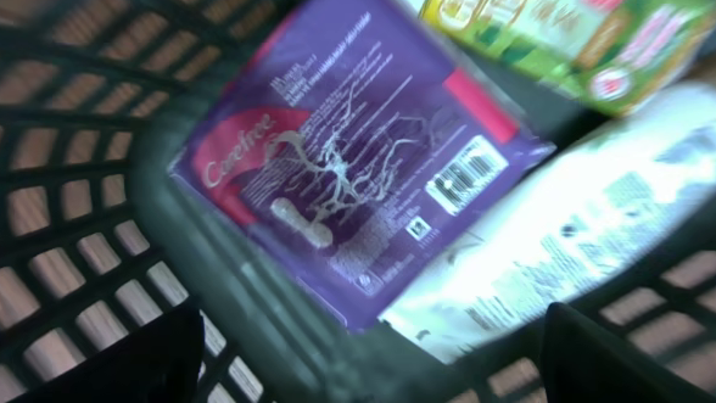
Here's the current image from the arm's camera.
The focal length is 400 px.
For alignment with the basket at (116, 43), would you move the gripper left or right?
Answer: left
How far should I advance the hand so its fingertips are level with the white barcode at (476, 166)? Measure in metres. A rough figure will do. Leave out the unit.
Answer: 0.09
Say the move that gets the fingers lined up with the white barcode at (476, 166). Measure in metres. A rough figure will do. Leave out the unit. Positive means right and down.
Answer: (0.05, 0.00)
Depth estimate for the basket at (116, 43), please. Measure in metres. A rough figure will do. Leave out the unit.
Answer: 0.15
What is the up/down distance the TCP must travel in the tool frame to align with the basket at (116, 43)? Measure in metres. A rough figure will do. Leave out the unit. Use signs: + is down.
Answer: -0.05
